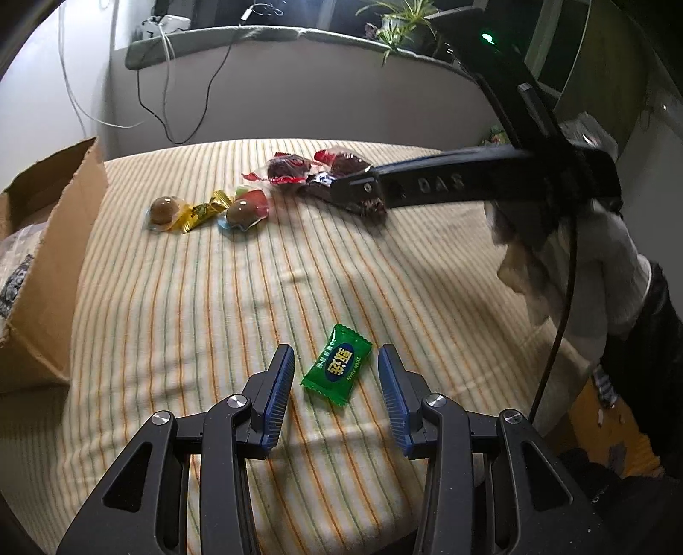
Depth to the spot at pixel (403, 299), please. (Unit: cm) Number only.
18.0
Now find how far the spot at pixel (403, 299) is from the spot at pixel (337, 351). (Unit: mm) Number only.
67
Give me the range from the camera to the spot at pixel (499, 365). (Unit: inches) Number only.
6.2
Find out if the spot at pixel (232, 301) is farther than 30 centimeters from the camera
No
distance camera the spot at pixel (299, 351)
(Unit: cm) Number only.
14.1
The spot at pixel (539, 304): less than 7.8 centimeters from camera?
No
